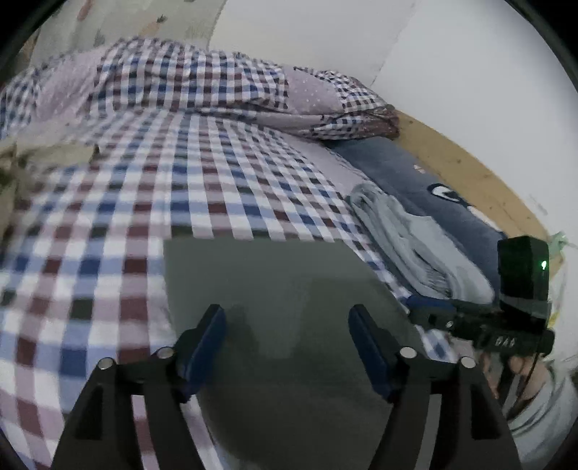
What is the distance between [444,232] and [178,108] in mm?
882

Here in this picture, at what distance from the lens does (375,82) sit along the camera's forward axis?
3.565 ft

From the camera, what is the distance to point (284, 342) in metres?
0.143

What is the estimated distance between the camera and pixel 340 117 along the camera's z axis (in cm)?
76.7

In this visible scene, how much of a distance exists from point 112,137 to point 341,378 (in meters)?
0.531

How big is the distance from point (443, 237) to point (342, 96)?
668 millimetres

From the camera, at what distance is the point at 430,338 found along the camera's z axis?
0.841 feet

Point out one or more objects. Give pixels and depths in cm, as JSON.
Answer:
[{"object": "checked bedsheet", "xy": [108, 253], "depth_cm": 16.4}, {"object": "grey-green garment", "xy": [282, 307], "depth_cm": 16.7}, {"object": "dark blue pillow", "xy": [415, 181], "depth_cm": 69.4}, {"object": "pale grey-blue garment", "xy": [408, 246], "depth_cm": 36.1}, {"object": "rolled checked duvet", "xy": [217, 83], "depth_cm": 50.7}]

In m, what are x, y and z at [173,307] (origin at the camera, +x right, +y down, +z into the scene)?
(-0.074, 0.037, 0.132)

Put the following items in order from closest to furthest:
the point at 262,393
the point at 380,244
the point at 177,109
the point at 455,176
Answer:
the point at 262,393 → the point at 380,244 → the point at 177,109 → the point at 455,176

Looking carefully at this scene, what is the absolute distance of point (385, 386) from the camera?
0.207ft

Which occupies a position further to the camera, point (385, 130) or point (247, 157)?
point (385, 130)

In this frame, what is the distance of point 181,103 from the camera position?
506 millimetres

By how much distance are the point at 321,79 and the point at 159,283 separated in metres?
0.982

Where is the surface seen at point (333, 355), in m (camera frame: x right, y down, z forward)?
(0.036, 0.077, 0.148)

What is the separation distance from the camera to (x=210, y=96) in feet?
1.724

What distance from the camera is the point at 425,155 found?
0.870 meters

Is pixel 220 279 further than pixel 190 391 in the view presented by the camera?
Yes
